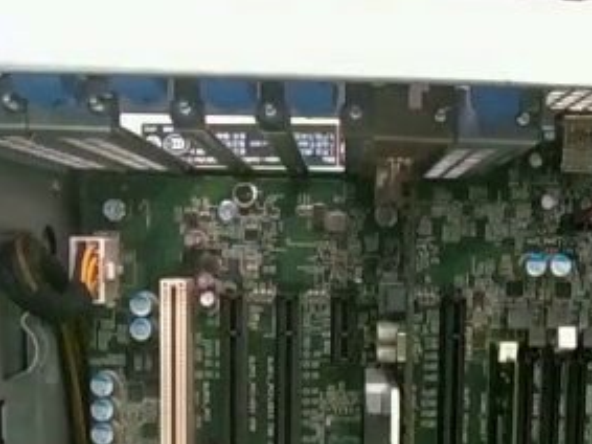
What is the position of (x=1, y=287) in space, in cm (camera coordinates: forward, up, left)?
(25.9, -2.1, 8.8)

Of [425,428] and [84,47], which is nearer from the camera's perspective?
[84,47]

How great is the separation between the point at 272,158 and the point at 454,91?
0.079m

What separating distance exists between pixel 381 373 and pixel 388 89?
9.5 centimetres

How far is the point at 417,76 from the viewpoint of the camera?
0.162 m

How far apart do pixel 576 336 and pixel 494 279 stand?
0.123 ft

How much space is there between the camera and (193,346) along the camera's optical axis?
310 mm

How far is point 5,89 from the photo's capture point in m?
0.207

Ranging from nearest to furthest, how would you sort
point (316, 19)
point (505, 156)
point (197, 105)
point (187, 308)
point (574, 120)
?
point (316, 19) → point (197, 105) → point (505, 156) → point (574, 120) → point (187, 308)

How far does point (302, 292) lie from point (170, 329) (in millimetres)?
50

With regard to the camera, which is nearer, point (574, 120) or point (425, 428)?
point (574, 120)

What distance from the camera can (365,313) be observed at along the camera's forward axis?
0.309 metres

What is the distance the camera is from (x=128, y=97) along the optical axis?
0.660 ft

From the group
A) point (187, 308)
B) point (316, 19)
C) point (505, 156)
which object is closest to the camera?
point (316, 19)

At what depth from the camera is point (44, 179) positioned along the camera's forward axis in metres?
0.296

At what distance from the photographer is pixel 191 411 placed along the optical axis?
304 mm

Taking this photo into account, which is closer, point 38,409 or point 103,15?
point 103,15

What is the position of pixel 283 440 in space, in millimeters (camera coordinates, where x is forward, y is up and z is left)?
(308, -83, 5)

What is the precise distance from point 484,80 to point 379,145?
5.5 centimetres

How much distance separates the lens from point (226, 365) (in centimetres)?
30.9

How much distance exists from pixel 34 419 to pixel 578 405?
0.196m

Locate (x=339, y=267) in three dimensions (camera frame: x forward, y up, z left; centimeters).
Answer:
(31.1, -1.7, -1.7)

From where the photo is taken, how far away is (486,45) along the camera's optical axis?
6.33 inches
